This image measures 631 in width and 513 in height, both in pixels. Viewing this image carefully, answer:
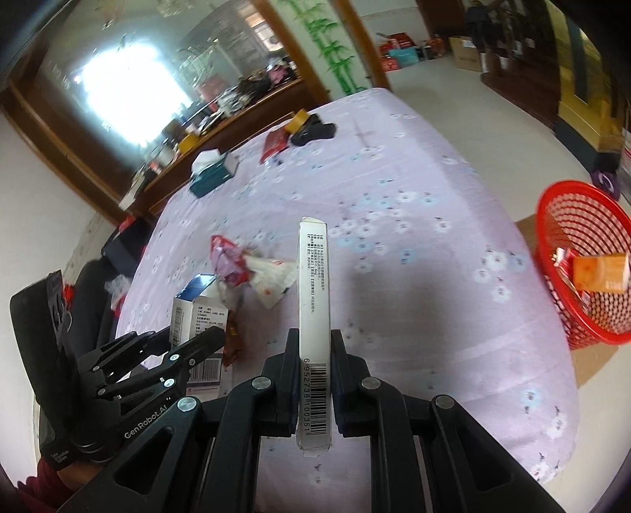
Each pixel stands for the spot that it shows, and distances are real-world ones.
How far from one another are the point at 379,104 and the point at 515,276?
1.669 ft

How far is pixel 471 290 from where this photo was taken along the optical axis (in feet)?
0.643

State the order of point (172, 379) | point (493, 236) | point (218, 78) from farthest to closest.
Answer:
point (218, 78), point (493, 236), point (172, 379)

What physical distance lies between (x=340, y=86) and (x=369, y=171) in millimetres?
787

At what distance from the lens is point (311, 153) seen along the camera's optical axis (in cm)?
47.4

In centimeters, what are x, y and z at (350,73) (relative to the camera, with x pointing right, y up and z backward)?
(16.6, 83.9, -75.4)

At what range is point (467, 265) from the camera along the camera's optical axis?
210 millimetres

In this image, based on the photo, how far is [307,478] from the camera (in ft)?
0.562

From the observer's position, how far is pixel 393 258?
10.30 inches

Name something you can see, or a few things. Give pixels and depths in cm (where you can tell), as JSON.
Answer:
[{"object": "flat white medicine box", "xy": [314, 284], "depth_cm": 11.3}, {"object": "red mesh basket", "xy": [549, 244]}]

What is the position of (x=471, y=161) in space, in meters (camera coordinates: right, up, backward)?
(1.003, 0.695, -1.157)

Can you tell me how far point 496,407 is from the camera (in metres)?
0.132

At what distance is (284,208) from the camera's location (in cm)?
41.1

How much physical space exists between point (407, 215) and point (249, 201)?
333mm

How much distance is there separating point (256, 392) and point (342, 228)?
0.274 metres

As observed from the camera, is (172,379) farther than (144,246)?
No

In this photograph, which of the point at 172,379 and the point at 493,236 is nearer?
the point at 172,379

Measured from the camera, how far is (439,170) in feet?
0.941
